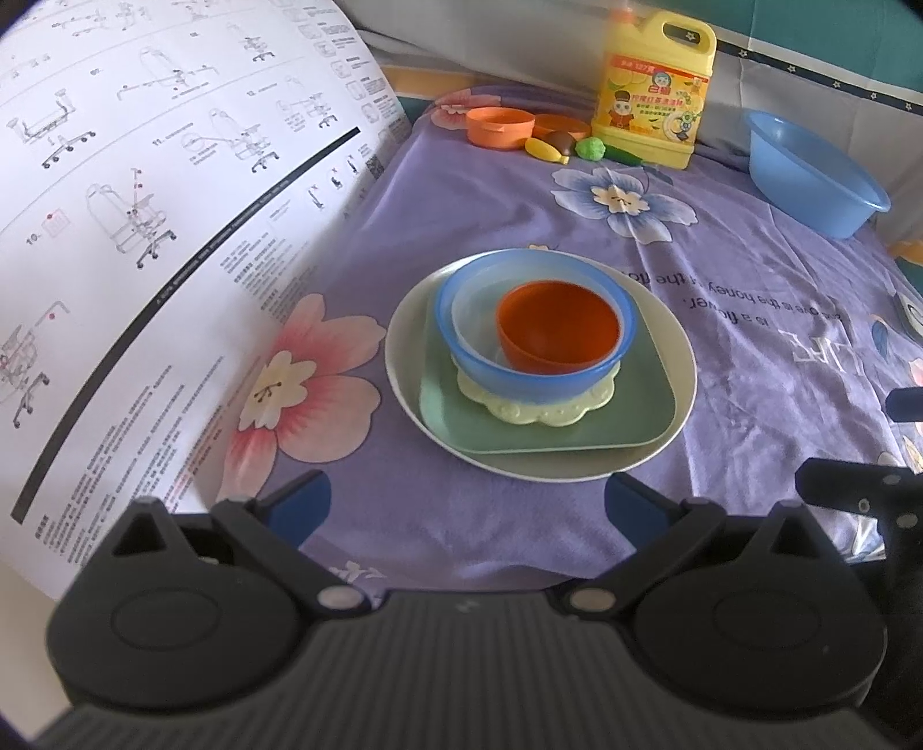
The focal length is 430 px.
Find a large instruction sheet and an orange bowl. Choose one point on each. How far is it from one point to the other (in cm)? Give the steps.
Large instruction sheet: pixel (144, 230), depth ≈ 23.5 cm
Orange bowl: pixel (553, 340), depth ≈ 22.7 cm
Offset in the image plane ≈ 29.3 cm
Depth offset = 23.5 − 22.7 = 0.8 cm
Straight-line distance = √(offset in the image plane² + depth offset²) = √(29.3² + 0.8²) = 29.3 cm
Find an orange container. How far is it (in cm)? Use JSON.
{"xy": [498, 127], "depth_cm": 46.6}
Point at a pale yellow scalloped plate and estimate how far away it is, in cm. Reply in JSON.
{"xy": [519, 412], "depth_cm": 22.0}
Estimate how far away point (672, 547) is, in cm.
7.3
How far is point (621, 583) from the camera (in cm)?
6.4
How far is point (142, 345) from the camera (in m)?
0.225
